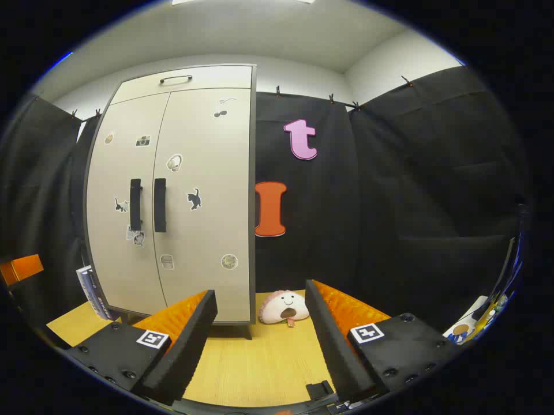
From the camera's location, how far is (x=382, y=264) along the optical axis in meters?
0.880

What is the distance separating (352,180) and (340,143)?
31.5 centimetres

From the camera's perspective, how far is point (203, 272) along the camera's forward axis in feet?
1.471

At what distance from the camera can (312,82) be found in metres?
1.349

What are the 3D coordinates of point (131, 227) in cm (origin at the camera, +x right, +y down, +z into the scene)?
(-38.0, 5.8, 37.2)

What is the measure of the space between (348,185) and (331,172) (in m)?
0.147

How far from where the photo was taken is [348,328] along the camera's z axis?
0.257 feet

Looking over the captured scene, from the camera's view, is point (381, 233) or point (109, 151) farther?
point (381, 233)

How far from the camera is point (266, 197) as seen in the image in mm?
1088

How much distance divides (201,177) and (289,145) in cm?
82.5

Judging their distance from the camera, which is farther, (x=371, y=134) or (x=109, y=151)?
(x=371, y=134)

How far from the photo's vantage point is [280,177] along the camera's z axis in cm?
112.3

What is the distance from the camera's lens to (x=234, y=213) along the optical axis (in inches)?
18.26

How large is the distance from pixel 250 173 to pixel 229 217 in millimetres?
139

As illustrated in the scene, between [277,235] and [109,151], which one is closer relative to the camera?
[109,151]

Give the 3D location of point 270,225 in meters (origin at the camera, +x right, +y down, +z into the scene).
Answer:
(-0.038, 0.123, 1.094)

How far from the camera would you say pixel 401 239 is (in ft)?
2.575

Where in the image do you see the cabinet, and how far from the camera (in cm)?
(175, 196), 43.2 cm
